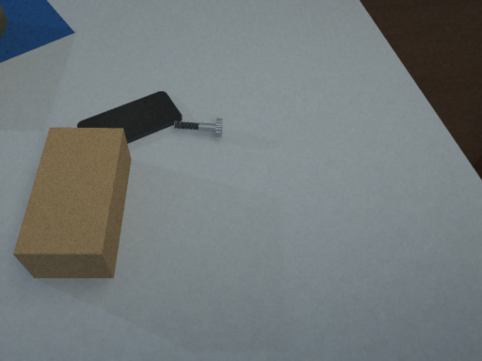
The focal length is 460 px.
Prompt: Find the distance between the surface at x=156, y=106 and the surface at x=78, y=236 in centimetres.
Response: roughly 27.2 centimetres

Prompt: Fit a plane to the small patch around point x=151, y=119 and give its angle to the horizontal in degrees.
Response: roughly 0 deg

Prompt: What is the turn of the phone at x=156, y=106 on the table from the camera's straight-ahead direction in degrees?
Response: roughly 56 deg

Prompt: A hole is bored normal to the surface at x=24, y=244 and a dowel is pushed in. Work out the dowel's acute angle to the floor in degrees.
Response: roughly 90 deg

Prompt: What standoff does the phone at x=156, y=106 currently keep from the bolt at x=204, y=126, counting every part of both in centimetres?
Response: roughly 0.8 centimetres

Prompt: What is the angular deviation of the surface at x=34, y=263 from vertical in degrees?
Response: roughly 0 deg

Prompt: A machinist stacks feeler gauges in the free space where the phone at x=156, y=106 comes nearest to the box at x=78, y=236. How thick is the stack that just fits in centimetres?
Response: roughly 0.5 centimetres

